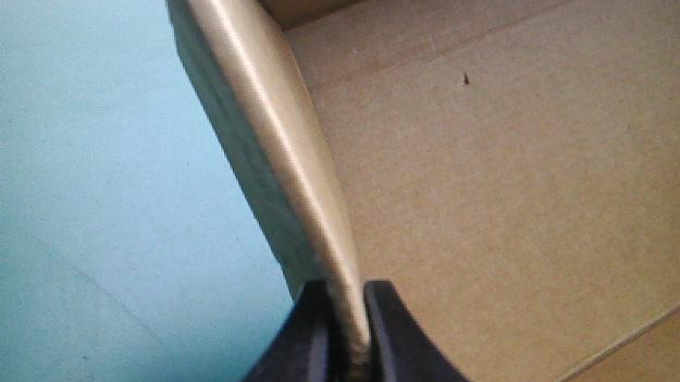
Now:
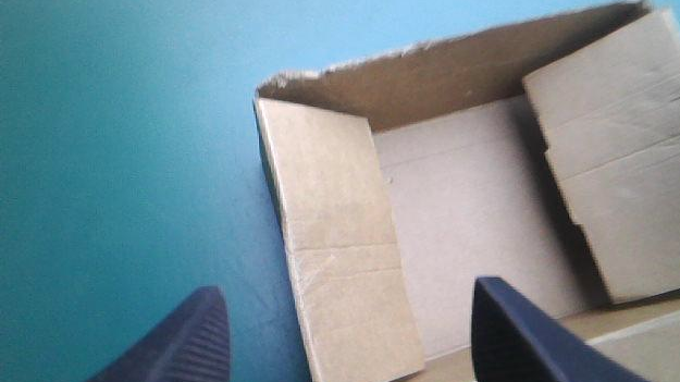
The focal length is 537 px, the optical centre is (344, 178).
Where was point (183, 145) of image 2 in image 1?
[73, 172]
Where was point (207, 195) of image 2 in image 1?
[99, 229]
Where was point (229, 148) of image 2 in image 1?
[128, 181]
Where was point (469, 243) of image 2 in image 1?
hidden
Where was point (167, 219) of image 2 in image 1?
[45, 253]
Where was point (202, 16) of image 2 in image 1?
[106, 47]
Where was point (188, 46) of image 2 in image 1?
[88, 73]
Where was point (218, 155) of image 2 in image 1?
[115, 186]
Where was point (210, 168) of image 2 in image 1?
[105, 199]
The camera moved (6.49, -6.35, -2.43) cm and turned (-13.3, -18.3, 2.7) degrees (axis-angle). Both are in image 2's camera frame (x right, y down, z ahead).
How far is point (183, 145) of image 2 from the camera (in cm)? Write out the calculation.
Same point in image 1: (73, 172)
Lens distortion: small
With the camera's turn undone = (73, 172) rotated by (13.3, 18.3, -2.7) degrees = (258, 59)
Parallax in y = 59 - 145 = -86 px
Pixels from centre = 59 - 178 = -119 px
Depth = (focal length · move down - pixels from centre · move ahead) / parallax = (537 · (-6.35) - (-119) · (-2.43)) / (-86) = (-3409.95 - 289.17) / (-86) = -3699.12 / (-86) = 43.0 cm
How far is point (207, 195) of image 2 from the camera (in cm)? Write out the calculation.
Same point in image 1: (99, 229)
Lens distortion: small
With the camera's turn undone = (99, 229) rotated by (13.3, 18.3, -2.7) degrees = (285, 110)
Parallax in y = 110 - 195 = -85 px
Pixels from centre = 110 - 178 = -68 px
Depth = (focal length · move down - pixels from centre · move ahead) / parallax = (537 · (-6.35) - (-68) · (-2.43)) / (-85) = (-3409.95 - 165.24) / (-85) = -3575.19 / (-85) = 42.1 cm
